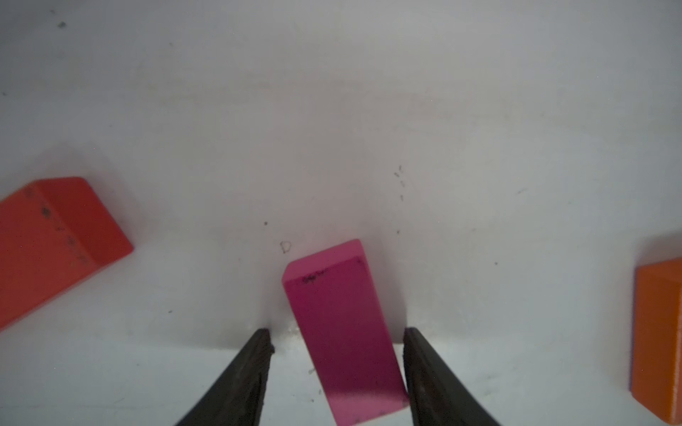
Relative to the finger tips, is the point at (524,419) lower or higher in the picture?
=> lower
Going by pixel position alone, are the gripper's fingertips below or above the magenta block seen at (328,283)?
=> below
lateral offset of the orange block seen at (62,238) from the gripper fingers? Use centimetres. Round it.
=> 8 centimetres to the left
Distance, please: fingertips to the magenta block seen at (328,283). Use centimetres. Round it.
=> about 3 centimetres
